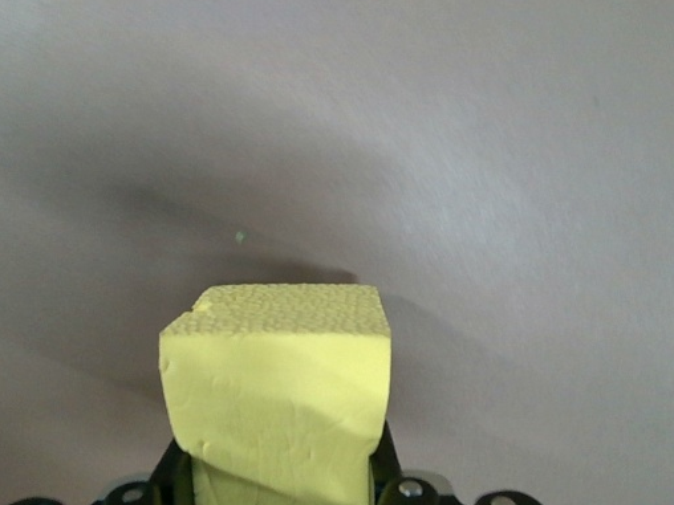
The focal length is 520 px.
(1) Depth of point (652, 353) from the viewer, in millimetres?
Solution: Its depth is about 200 millimetres.
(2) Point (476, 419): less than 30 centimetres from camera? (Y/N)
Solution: Y.
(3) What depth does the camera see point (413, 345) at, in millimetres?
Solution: 199 millimetres or so.
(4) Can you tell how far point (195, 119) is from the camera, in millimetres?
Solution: Roughly 186 millimetres.
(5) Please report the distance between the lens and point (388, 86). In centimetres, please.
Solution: I'd estimate 18.5 centimetres.
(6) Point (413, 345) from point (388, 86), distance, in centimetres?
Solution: Somewhere around 9.7 centimetres.
